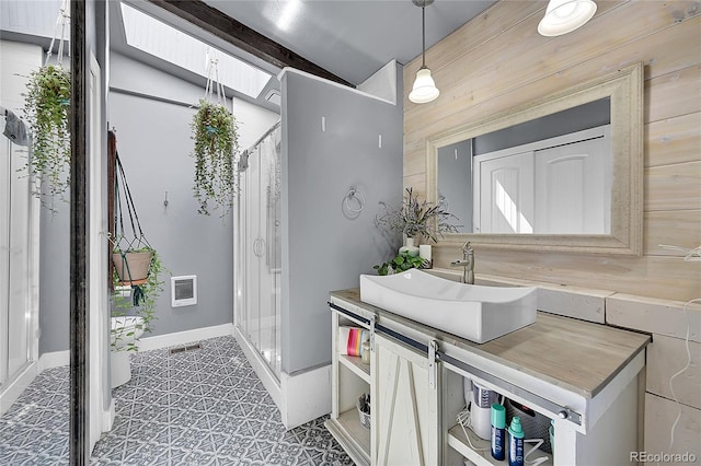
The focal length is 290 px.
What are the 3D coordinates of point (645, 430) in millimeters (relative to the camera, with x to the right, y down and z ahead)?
(1048, 702, 1039)

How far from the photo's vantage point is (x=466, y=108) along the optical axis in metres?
1.75

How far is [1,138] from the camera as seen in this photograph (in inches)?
35.0

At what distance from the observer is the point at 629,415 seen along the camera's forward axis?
0.99 meters

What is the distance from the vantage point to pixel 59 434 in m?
1.18

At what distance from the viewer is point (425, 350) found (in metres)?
1.07

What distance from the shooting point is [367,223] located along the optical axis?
203 centimetres

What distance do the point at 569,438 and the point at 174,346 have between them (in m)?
3.22

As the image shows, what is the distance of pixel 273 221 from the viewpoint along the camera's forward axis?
6.97 feet

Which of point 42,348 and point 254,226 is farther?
point 254,226

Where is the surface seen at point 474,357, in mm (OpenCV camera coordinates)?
(392, 392, 921)

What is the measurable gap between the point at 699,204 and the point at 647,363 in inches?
22.5

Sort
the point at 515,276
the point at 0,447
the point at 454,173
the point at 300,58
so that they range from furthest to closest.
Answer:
the point at 300,58
the point at 454,173
the point at 515,276
the point at 0,447

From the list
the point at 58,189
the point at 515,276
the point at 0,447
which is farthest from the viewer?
the point at 515,276

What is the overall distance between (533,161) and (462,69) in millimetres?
753

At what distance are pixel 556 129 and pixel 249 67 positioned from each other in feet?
9.15

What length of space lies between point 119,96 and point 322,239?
2467 millimetres

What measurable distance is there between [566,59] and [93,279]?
260 cm

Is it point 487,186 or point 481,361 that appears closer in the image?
point 481,361

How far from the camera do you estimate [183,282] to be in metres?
2.98

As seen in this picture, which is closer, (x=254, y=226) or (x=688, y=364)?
(x=688, y=364)

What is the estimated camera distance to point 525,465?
90cm

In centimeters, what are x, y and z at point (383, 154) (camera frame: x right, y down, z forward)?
(24, -56, 210)
